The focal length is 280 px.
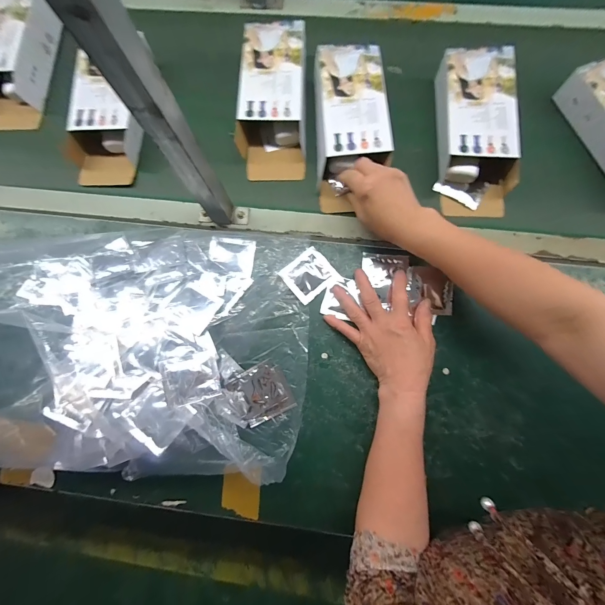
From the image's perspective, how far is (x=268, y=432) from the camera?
385 mm

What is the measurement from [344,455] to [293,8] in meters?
0.791

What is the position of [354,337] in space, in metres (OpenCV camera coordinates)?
(0.073, 0.050, 0.390)

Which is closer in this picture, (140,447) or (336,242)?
(140,447)

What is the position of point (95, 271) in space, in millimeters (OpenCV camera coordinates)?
(-307, -46, 411)

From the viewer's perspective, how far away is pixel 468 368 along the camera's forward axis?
39.1cm

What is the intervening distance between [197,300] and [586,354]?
0.453 meters

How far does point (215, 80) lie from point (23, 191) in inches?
17.20

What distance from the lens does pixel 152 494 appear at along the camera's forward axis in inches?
14.82

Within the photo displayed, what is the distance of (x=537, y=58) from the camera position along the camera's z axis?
47.3 cm

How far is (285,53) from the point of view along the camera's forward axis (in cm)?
44.6

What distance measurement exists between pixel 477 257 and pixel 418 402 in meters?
0.187

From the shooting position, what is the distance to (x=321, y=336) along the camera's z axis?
16.11 inches

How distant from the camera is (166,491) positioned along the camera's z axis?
375 millimetres

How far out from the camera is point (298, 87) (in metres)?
0.428

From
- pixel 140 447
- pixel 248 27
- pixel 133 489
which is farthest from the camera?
pixel 248 27

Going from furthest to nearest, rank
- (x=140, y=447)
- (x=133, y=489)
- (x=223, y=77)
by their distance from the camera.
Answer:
1. (x=223, y=77)
2. (x=133, y=489)
3. (x=140, y=447)

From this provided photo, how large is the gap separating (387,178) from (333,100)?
0.170 meters

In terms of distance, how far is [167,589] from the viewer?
915 mm

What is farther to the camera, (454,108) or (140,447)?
(454,108)

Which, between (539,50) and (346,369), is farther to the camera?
(539,50)

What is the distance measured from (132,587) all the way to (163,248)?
118.5cm

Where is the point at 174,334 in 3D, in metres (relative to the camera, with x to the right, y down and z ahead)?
(-0.174, 0.043, 0.373)
